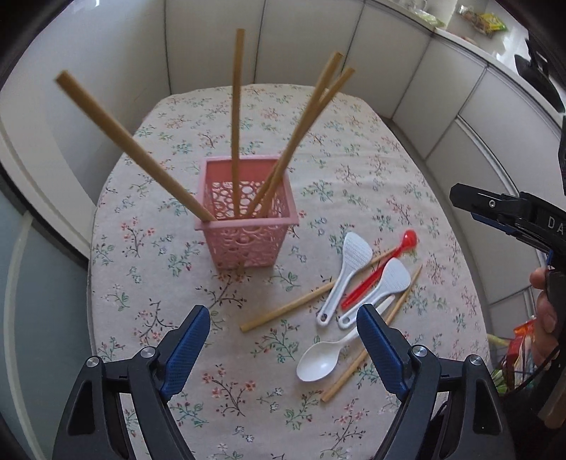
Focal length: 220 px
From this vantage point, how far off is the point at (163,259), in millimeters? Roughly is fine. Digits only.
233
Distance between the point at (301,412) and the point at (187,268) please
Use millimeters. Roughly is fine. Digits only.
207
how far the point at (199,312) from the point at (410,336)
Use millimeters. Roughly is fine. Digits only.
270
For the point at (438,153) and the point at (187,268), whose distance to the camera is larger?
point at (438,153)
If I'm looking through this camera, how far away is the point at (301,412), in millimeters? Roughly is fine. Digits only.
186
